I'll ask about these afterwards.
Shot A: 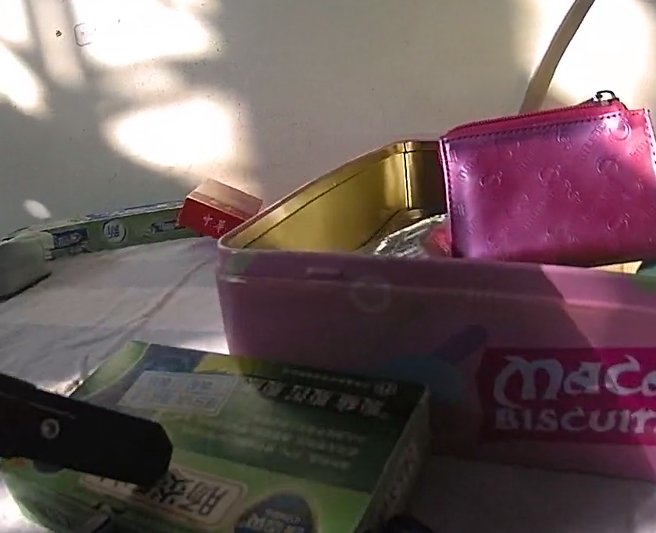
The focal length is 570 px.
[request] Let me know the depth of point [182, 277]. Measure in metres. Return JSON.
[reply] {"result_m": 0.407}
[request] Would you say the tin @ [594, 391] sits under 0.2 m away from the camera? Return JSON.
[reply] {"result": true}
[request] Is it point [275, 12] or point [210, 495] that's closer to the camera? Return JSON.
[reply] {"result": "point [210, 495]"}
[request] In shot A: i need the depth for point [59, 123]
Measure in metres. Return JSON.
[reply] {"result_m": 0.584}
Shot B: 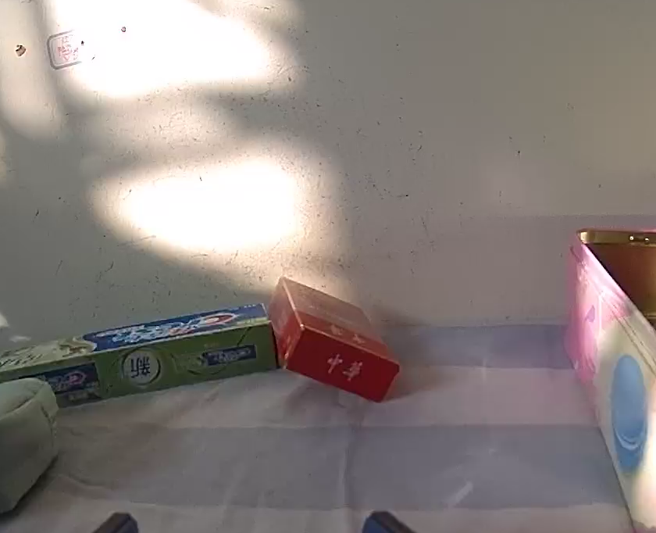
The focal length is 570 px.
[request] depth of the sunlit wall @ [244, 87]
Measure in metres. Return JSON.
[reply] {"result_m": 0.351}
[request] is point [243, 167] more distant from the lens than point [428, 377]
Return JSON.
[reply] {"result": true}
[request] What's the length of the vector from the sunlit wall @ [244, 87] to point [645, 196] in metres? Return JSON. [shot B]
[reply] {"result_m": 0.267}
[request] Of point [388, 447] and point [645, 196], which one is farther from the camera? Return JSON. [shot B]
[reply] {"result": "point [645, 196]"}
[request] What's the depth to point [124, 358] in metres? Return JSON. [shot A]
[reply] {"result_m": 0.192}
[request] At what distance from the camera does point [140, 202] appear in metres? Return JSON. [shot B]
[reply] {"result_m": 0.380}
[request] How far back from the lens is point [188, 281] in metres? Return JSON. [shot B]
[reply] {"result_m": 0.397}
